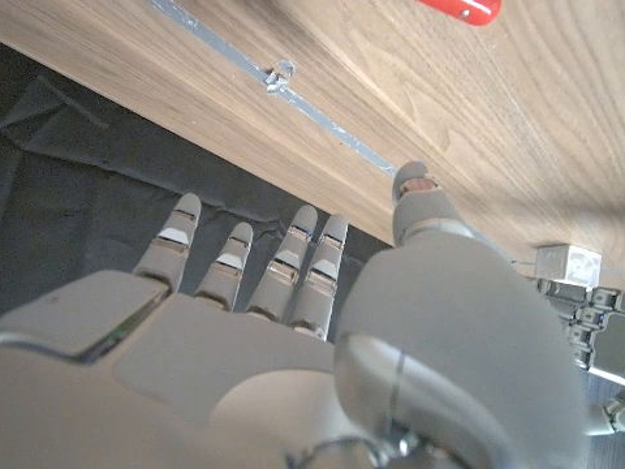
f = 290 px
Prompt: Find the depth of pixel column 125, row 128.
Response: about 43.2 centimeters

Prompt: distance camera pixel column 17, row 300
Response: about 36.3 centimeters

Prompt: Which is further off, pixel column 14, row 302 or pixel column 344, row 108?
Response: pixel column 14, row 302

